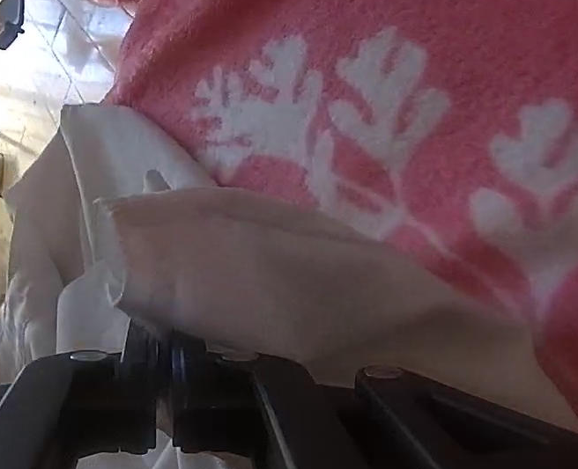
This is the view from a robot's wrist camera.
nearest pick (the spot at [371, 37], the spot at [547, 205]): The spot at [547, 205].
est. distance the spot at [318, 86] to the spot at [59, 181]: 15 cm.
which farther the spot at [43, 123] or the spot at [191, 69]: The spot at [43, 123].
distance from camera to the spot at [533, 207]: 13 cm.
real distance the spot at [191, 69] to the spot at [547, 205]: 15 cm.
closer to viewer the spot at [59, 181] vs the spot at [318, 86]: The spot at [318, 86].
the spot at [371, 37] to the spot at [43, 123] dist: 173 cm.
